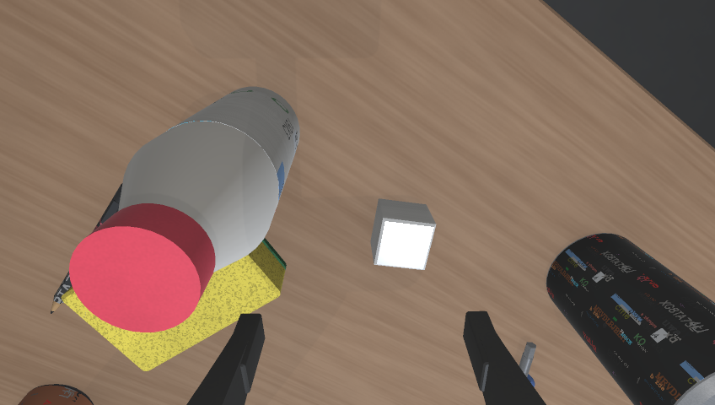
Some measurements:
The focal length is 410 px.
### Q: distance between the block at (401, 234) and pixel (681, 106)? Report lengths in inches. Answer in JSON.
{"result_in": 44.7}

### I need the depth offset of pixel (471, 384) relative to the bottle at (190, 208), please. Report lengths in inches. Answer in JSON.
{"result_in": 8.6}

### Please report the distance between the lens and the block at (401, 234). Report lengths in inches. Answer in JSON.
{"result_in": 9.3}

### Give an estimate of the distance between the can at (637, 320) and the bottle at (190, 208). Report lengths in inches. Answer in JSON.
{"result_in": 8.7}

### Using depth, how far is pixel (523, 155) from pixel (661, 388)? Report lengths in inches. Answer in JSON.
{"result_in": 5.4}

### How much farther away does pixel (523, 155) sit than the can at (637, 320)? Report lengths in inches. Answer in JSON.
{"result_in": 1.8}

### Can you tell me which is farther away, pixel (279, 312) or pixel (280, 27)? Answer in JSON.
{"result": "pixel (279, 312)"}

